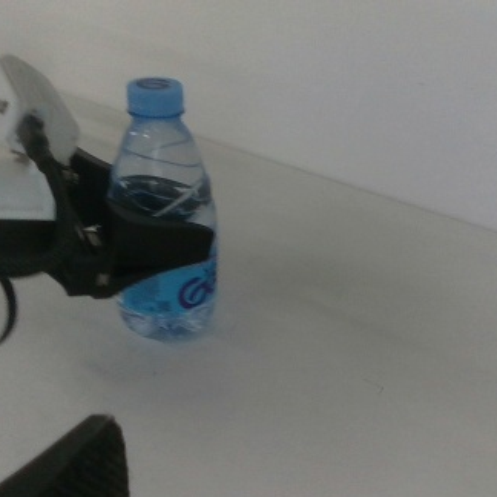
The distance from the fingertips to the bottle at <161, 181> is 30.1 centimetres.
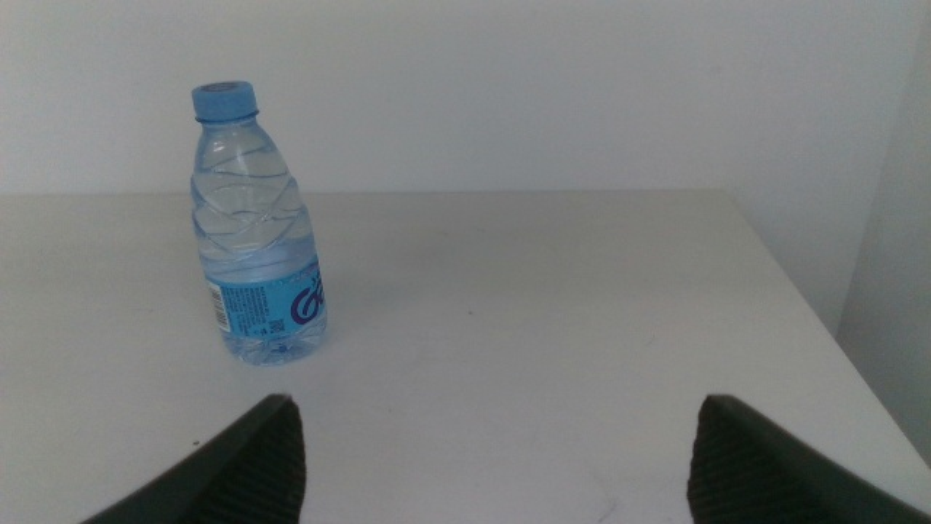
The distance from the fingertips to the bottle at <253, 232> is 27.8 centimetres.
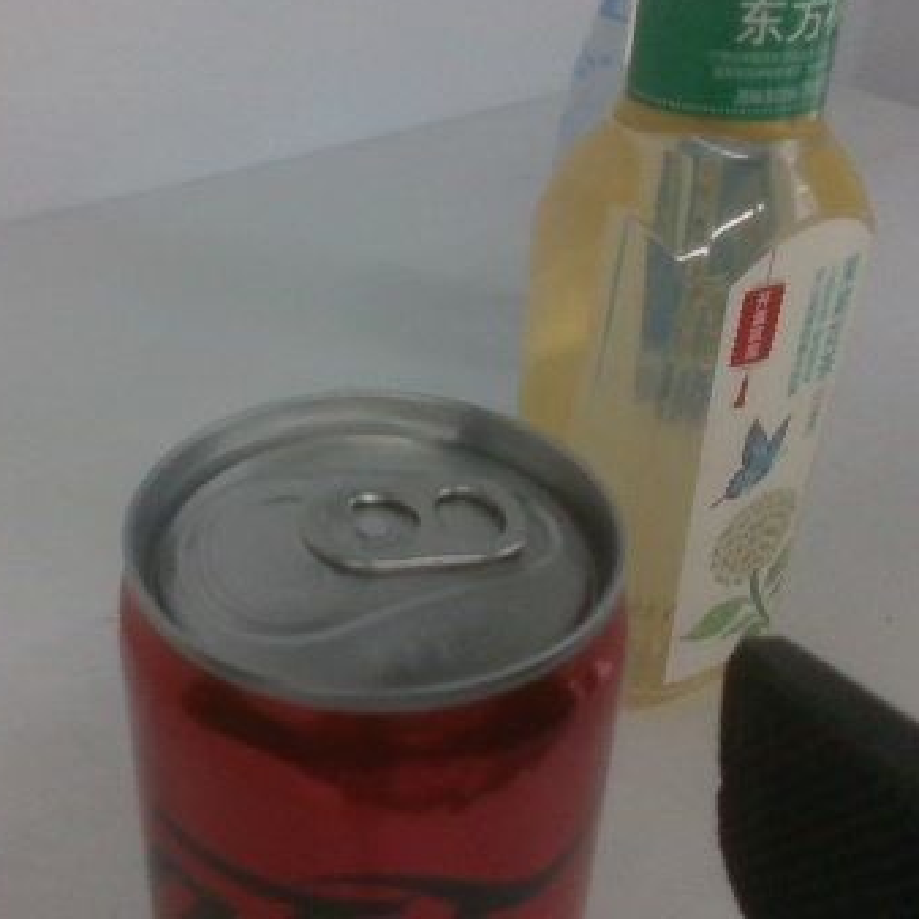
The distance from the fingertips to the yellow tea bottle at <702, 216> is 16.8 centimetres.
